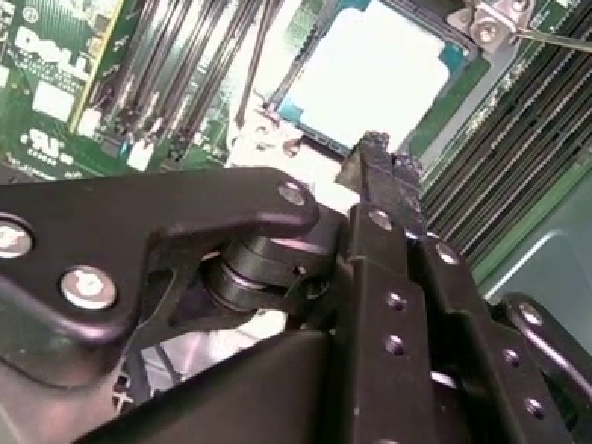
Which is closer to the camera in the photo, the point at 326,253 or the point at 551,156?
the point at 326,253

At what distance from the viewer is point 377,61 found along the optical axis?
0.646ft

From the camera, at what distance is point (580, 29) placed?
19.1 cm

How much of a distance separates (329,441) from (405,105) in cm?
15.7

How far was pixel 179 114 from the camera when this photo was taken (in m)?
0.220

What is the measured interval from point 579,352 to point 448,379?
34 mm

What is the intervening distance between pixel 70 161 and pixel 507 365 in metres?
0.199

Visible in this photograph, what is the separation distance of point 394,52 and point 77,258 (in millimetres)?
147

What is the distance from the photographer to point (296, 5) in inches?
7.71

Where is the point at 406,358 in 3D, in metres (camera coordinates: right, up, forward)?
(0.015, -0.018, 0.080)

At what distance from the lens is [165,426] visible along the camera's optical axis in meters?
0.063

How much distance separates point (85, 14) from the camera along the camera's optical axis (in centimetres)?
20.6

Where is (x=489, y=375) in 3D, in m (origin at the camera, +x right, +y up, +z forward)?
(0.028, -0.022, 0.086)

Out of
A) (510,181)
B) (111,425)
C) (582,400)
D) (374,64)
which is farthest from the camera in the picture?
(510,181)

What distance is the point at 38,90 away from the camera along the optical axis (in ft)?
0.736

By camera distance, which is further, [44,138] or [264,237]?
[44,138]

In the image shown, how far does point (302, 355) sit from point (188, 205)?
0.031 m

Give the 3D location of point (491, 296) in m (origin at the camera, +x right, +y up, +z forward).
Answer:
(0.082, -0.031, 0.247)

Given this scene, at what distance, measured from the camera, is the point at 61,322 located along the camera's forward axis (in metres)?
0.066

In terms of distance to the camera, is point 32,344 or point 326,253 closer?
point 32,344

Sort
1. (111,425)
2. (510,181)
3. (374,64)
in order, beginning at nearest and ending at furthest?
(111,425) < (374,64) < (510,181)

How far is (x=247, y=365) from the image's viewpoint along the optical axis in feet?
0.251

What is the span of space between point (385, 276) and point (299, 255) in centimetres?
1.9
